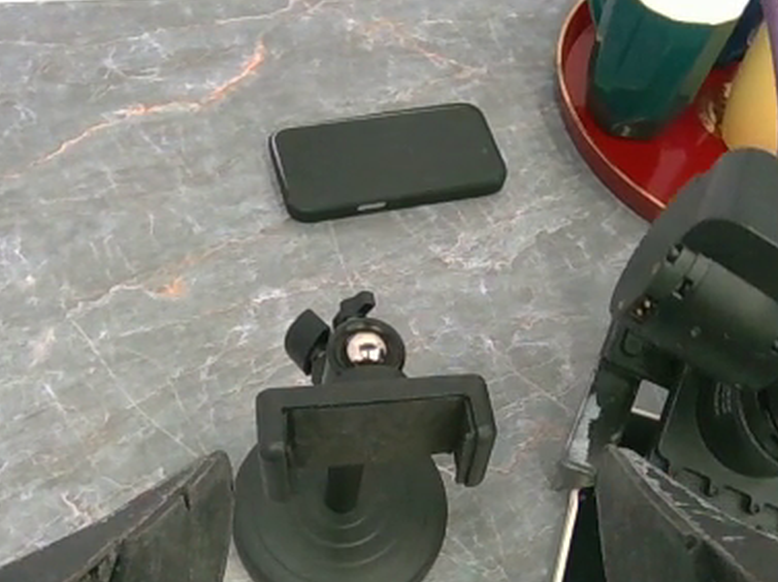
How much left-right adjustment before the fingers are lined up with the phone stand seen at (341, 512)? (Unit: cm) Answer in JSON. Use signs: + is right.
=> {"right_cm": -4.0}
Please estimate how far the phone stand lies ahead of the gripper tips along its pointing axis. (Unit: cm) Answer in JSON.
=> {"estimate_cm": 12.3}
